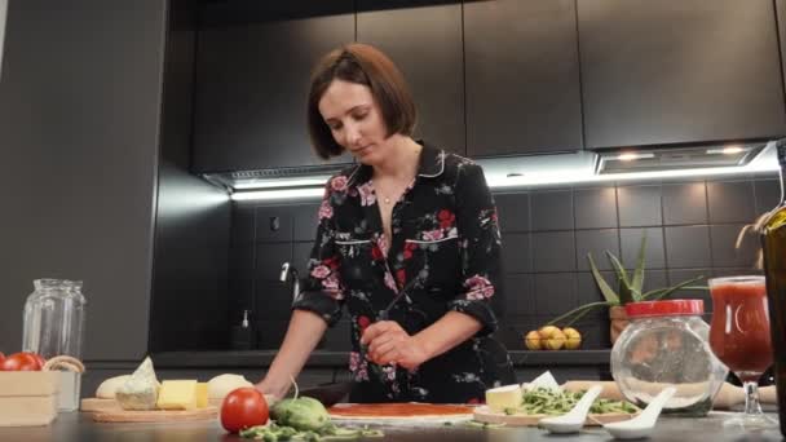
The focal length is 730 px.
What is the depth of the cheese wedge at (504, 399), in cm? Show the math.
Opposite edges: (485, 398), (523, 398)
Real size parallel to the image plane ~ 4.6 cm
Size in the image = 523 - 485 = 38 px
Depth = focal length * real size / size in the image = 730 * 4.6 / 38 = 88.4 cm
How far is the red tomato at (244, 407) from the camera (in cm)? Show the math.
Opposite edges: (219, 411), (269, 410)
Real size parallel to the image plane ~ 5.5 cm
Size in the image = sqrt((269 - 219)**2 + (411 - 410)**2) = 50 px
Depth = focal length * real size / size in the image = 730 * 5.5 / 50 = 80.3 cm
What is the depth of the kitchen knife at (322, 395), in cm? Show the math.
Opposite edges: (298, 396), (352, 385)
Real size parallel to the image plane ~ 8.9 cm
Size in the image = sqrt((352 - 298)**2 + (396 - 385)**2) = 55 px
Depth = focal length * real size / size in the image = 730 * 8.9 / 55 = 118.1 cm
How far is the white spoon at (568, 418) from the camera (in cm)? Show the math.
Opposite edges: (541, 427), (602, 387)
Real size parallel to the image plane ~ 7.3 cm
Size in the image = sqrt((602 - 541)**2 + (427 - 387)**2) = 73 px
Depth = focal length * real size / size in the image = 730 * 7.3 / 73 = 73.0 cm
